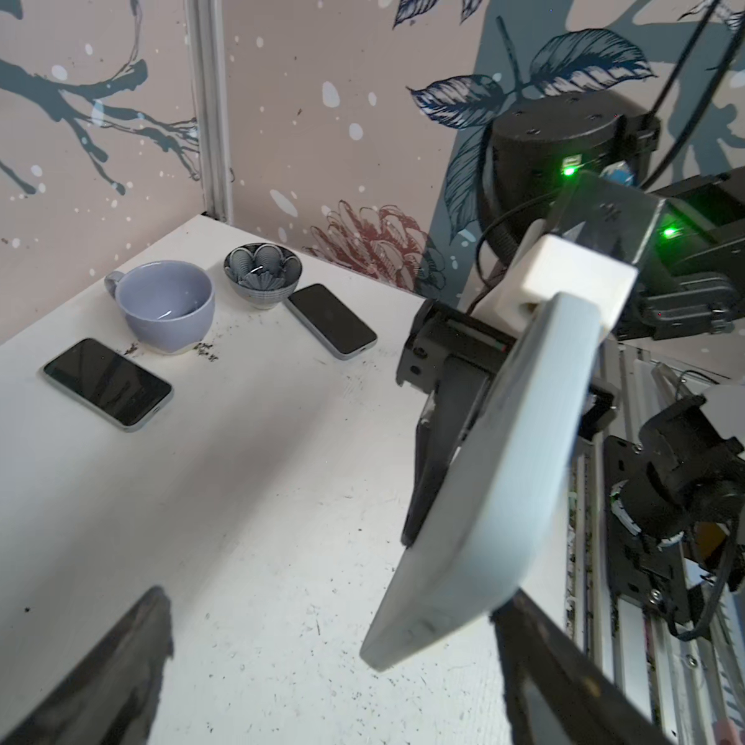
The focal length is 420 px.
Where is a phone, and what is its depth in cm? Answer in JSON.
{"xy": [91, 370], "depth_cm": 50.9}
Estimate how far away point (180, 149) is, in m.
0.73
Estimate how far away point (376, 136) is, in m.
0.65
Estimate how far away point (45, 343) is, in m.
0.55
